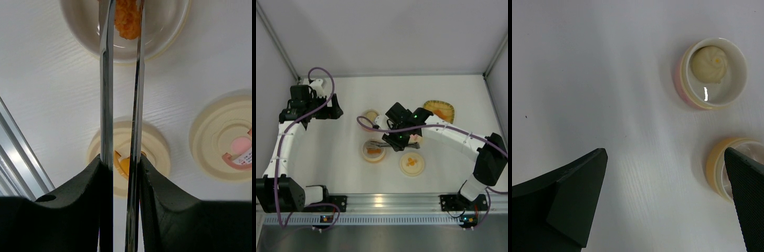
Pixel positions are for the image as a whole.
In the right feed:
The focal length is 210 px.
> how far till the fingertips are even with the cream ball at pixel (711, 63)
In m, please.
0.202
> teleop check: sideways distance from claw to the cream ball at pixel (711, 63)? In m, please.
right 0.074
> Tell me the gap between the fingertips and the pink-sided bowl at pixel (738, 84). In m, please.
0.250
